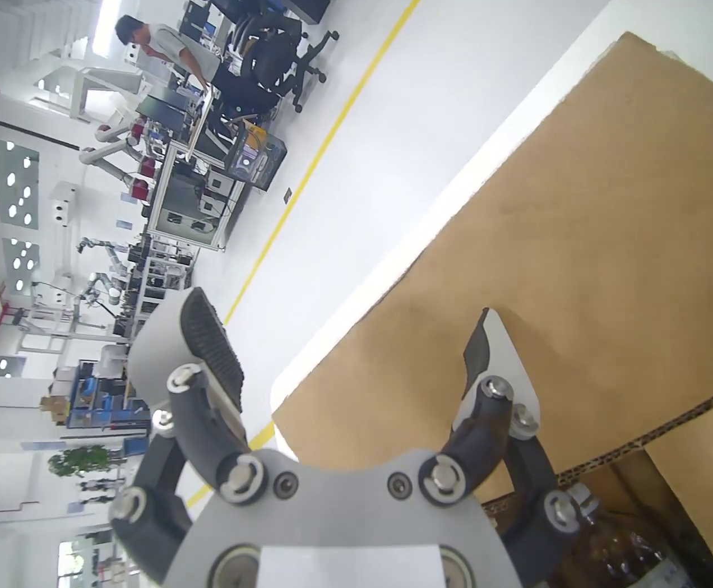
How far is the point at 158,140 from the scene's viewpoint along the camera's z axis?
264.6cm

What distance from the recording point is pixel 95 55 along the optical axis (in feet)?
12.140

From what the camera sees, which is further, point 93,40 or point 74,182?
point 74,182

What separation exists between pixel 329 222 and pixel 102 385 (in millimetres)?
5326

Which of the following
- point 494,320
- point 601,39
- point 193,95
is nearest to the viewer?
point 494,320

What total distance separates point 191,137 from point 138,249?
3.245 meters

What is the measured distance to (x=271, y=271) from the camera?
2.196 m

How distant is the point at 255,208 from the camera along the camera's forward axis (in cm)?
272.1

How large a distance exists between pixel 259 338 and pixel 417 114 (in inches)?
72.57

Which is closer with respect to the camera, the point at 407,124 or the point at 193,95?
the point at 407,124

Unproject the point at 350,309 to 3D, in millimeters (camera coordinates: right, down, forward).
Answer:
(-12, 29, 493)

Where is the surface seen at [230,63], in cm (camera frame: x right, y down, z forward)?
(-119.1, -218.8, 238.8)

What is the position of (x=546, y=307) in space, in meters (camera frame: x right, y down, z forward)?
(0.082, 0.006, 0.115)

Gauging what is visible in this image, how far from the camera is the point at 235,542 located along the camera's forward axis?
4.9cm

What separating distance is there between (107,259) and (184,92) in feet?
11.536

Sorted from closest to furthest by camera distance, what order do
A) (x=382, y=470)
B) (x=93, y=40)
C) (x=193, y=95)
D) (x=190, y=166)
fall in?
1. (x=382, y=470)
2. (x=193, y=95)
3. (x=190, y=166)
4. (x=93, y=40)

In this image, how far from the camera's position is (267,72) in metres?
2.148

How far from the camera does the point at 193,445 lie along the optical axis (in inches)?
2.56

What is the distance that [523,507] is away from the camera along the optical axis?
68 mm

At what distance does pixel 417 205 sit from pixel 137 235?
5973 mm

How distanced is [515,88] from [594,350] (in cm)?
125.9

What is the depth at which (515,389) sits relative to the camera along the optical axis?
0.087 metres

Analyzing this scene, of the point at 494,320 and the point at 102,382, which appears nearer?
the point at 494,320
